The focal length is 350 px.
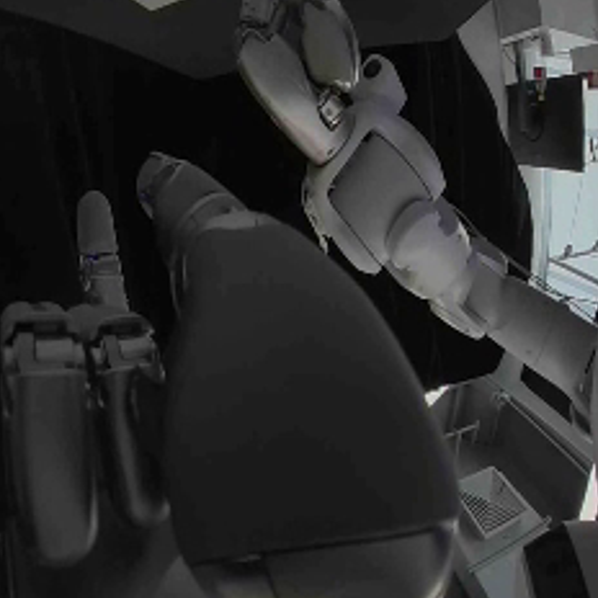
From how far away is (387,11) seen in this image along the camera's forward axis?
0.504m

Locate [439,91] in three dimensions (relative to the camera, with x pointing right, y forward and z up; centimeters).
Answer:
(62.6, 133.9, 66.1)

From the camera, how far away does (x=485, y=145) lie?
140.4 cm

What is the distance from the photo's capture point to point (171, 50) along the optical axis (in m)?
0.527

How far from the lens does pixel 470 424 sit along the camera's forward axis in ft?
9.656

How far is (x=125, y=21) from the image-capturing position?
35.7cm

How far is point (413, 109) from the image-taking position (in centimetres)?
133.0

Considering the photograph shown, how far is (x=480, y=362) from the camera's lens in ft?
5.207

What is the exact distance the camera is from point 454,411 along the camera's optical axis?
290.3 centimetres

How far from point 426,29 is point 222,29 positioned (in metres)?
0.407

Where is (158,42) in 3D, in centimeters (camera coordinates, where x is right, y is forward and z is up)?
(-21.0, 46.9, 34.1)

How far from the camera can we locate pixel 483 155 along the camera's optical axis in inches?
55.53

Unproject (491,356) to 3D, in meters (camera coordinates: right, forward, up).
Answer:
(0.934, 1.598, -0.224)
